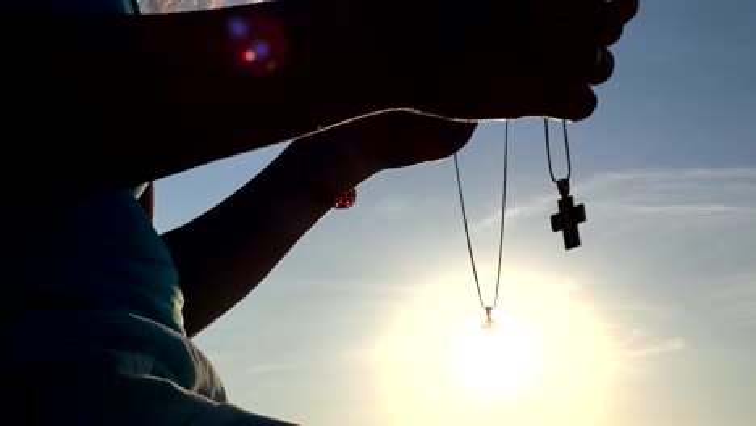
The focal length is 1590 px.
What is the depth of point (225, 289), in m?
0.770
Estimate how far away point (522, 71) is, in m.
0.549
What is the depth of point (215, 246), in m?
0.766
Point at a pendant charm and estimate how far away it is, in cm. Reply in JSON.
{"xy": [567, 217], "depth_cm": 91.5}
